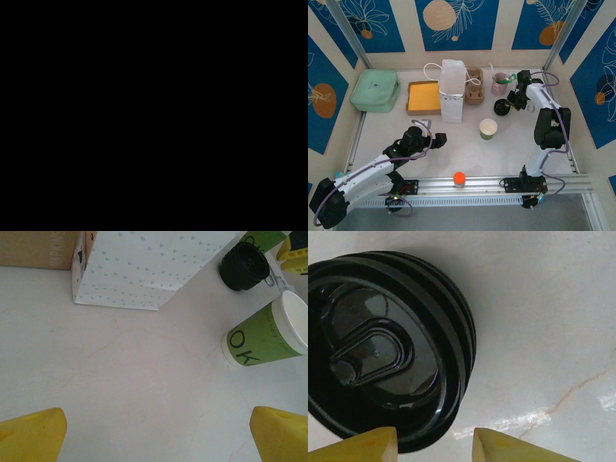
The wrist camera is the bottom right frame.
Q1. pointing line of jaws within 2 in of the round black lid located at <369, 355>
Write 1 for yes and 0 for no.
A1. 1

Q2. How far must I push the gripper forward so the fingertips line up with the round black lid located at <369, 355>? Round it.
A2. Approximately 0.06 m.

